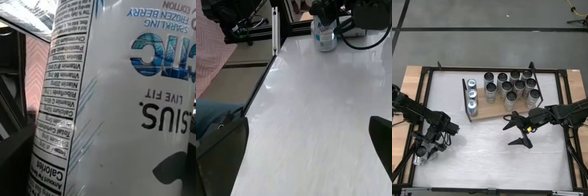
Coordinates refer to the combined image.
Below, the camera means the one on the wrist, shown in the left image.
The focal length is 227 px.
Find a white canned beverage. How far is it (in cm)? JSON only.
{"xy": [116, 107], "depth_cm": 7.0}
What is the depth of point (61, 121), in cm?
7.5
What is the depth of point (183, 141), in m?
0.073
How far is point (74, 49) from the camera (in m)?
0.075
